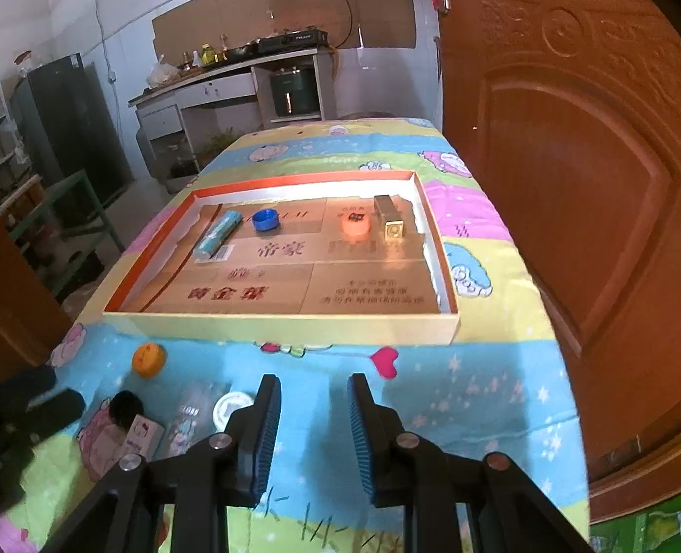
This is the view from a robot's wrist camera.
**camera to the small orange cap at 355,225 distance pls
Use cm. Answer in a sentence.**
I'd estimate 30.1 centimeters.

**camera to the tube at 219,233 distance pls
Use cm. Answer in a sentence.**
I'd estimate 31.8 centimeters.

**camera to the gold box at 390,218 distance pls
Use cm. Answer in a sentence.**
I'd estimate 29.5 centimeters.

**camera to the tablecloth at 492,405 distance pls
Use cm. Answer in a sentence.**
I'd estimate 16.8 centimeters.

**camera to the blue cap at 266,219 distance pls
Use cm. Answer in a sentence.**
I'd estimate 33.3 centimeters.

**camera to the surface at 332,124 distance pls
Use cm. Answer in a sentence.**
I'd estimate 67.2 centimeters.

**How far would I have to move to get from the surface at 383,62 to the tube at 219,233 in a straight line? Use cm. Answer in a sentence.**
That's roughly 183.4 centimeters.

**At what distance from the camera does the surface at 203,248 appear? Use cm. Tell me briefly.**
Somewhere near 29.7 centimeters.

